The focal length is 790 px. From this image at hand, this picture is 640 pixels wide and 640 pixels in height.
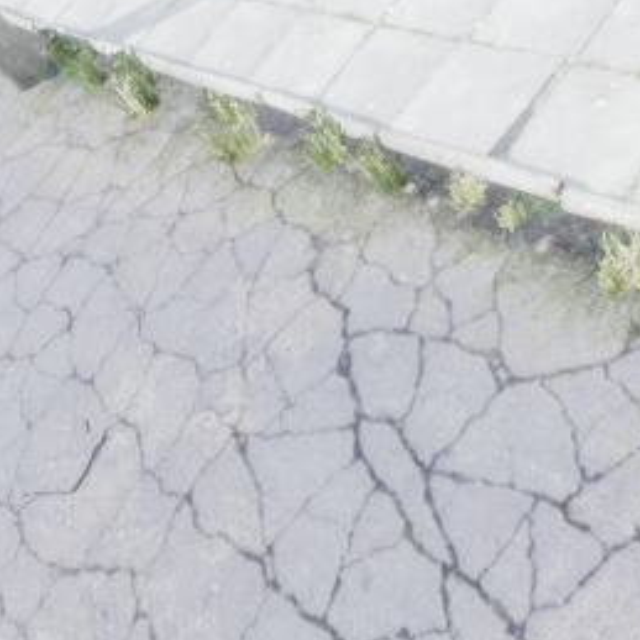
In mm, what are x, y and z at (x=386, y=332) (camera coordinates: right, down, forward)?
(459, 108, 5180)

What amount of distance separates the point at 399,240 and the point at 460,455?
1.76 metres

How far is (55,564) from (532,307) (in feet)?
12.2

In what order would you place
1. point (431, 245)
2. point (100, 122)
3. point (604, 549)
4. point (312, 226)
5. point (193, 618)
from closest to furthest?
point (604, 549) < point (193, 618) < point (431, 245) < point (312, 226) < point (100, 122)

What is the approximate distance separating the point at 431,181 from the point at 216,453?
2.43m

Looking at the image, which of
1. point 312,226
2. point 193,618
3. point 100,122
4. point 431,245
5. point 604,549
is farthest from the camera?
point 100,122

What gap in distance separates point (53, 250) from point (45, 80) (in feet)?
9.44

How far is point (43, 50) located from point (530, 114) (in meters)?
6.72

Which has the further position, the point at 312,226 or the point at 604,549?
the point at 312,226

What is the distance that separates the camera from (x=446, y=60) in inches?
249

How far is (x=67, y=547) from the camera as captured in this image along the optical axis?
560 cm

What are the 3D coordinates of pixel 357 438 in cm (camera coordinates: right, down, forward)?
(25, 76, 485)

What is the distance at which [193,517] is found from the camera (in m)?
5.17

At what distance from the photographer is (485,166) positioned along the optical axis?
5.33 m

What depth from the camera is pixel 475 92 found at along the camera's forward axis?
5887mm

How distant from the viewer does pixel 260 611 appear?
4.54 m

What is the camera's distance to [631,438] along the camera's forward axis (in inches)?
156

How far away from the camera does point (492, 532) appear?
4067 mm

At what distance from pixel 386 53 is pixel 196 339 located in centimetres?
284

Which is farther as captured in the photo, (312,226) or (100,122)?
(100,122)

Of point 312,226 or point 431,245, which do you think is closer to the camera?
point 431,245

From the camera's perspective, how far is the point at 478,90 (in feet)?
19.3

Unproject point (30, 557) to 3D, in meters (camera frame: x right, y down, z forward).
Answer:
(-2.05, 1.74, 5.74)
